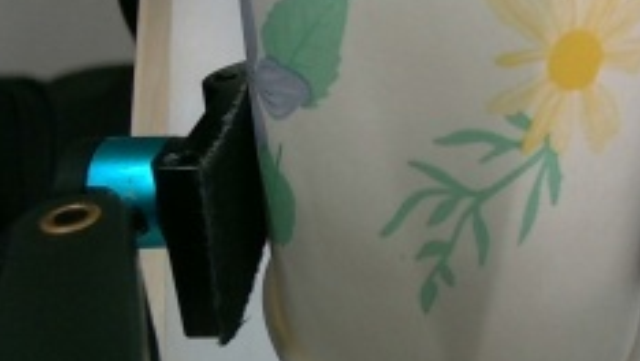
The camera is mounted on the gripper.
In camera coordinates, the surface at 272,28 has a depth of 0.074 metres.
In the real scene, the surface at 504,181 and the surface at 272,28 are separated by 0.034 metres, point to point.
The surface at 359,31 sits 0.067 metres from the camera.
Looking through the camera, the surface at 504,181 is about 0.071 metres away.
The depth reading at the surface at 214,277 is 0.084 metres.
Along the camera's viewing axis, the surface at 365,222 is 0.077 metres out.
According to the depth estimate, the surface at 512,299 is 0.077 metres from the camera.
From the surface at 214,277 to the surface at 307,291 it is 0.014 metres.
